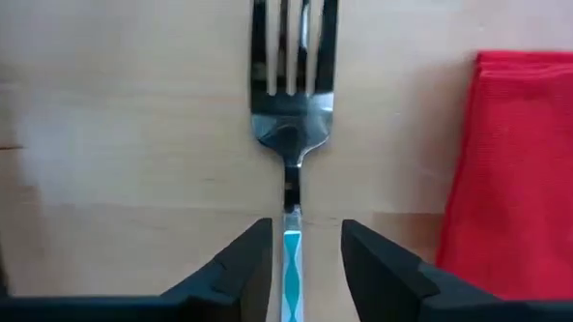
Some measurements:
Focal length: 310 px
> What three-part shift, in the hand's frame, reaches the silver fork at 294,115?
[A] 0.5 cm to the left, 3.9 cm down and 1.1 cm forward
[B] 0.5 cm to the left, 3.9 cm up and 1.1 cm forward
[B] 0.5 cm to the left, 3.9 cm up and 1.1 cm forward
